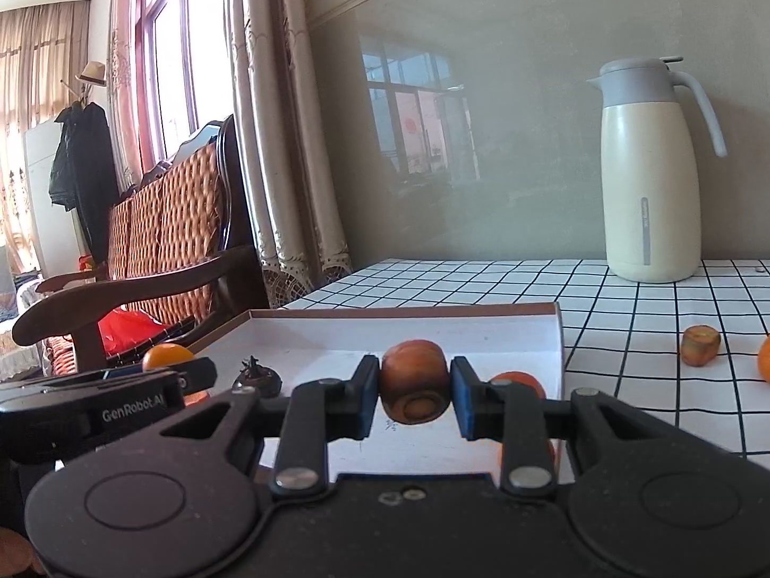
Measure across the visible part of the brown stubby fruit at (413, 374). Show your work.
Actual span ≈ 2.9 cm
Opposite edges: (409, 340), (419, 424)
Apparent span = √((419 - 409)² + (424 - 340)²) = 85 px
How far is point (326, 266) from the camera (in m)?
0.77
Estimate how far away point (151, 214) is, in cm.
116.3
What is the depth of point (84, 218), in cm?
154.8
